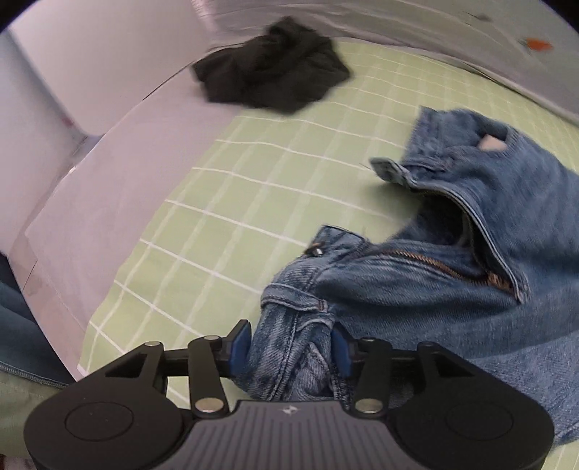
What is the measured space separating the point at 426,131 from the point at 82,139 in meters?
0.559

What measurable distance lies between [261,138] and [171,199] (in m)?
0.115

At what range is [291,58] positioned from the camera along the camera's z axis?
0.861 feet

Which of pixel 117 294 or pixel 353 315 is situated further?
pixel 117 294

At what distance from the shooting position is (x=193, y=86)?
0.376 metres

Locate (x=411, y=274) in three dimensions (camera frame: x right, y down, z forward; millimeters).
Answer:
(74, 9, 140)

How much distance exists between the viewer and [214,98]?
324 millimetres

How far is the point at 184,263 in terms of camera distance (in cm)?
21.6

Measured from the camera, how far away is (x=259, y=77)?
0.265 meters

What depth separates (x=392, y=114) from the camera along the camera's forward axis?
262 millimetres

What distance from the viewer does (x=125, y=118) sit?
37.9 centimetres

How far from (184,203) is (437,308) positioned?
23.2 cm

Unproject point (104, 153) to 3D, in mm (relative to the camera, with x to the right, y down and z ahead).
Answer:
(-287, -171, 338)

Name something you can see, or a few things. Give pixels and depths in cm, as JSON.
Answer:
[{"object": "brass zipper", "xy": [437, 264], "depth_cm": 14.2}, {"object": "crumpled black garment", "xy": [275, 80], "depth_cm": 26.9}, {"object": "white grid", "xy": [253, 203], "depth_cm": 23.0}]

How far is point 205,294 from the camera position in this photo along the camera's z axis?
20.0 centimetres

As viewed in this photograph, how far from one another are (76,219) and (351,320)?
0.354m

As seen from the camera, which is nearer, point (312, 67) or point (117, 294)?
point (117, 294)

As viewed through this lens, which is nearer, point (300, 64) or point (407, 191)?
point (407, 191)
